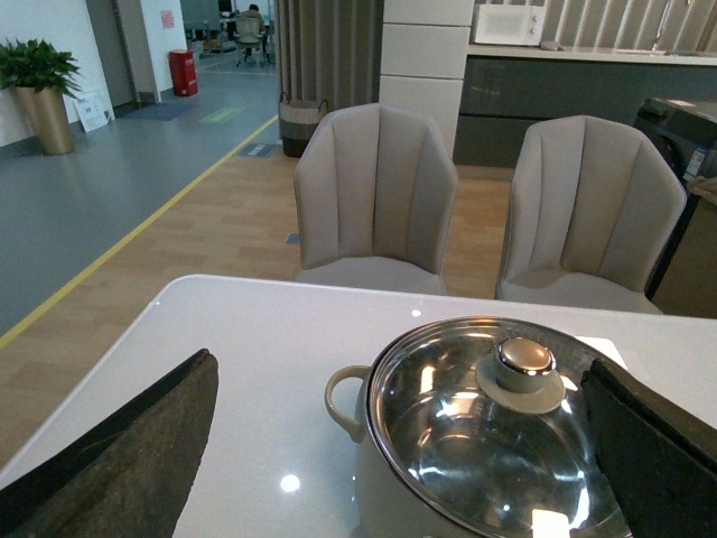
pot in view = Yes.
the spot at pixel column 325, row 161 camera depth (m) = 1.34
measured distance the spot at pixel column 620, row 251 to the spot at pixel column 555, row 141 (m) = 0.40
